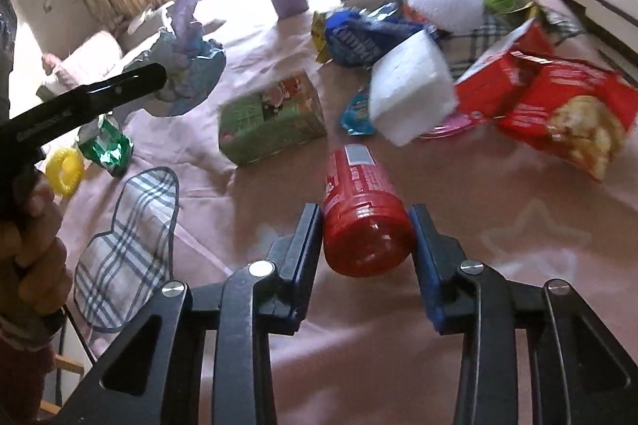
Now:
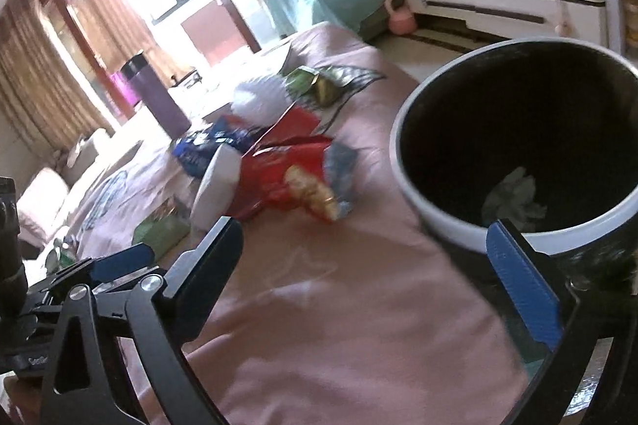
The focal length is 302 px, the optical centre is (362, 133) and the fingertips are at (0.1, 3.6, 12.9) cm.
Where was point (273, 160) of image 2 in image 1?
[559, 78]
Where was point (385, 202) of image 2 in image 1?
out of view
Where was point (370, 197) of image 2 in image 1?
[624, 161]
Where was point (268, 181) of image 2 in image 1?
[531, 102]
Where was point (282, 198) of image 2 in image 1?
[530, 130]
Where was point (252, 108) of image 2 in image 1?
[442, 5]
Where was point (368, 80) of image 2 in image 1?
[574, 29]
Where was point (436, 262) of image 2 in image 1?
out of view
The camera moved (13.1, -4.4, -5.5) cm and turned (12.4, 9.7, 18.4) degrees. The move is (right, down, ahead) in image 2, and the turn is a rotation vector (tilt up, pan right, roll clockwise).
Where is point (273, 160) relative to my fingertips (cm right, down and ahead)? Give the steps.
Same point in image 1: (559, 78)
Lens distortion: too large to triangulate
Depth ≈ 19.7 cm
Right of the camera ≈ -6.1 cm
Down from the camera ≈ 1.8 cm
Offset = (right, down, depth) - fingertips = (-6.1, 1.8, 19.7) - (0.1, 3.6, 12.9) = (-6.2, -1.8, 6.8) cm
Between the fingers? no
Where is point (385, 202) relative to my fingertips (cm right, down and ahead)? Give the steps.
Same point in image 1: out of view, so can't triangulate
Depth ≈ 19.7 cm
Right of the camera = (x - centre x) · depth / focal length = (385 - 362) · 19.7 / 302 = 1.5 cm
Down from the camera = (y - centre y) · depth / focal length = (202 - 133) · 19.7 / 302 = 4.5 cm
Offset = (right, down, depth) - fingertips = (1.5, 4.5, 19.7) - (0.1, 3.6, 12.9) = (1.4, 0.9, 6.8) cm
Between the fingers? no
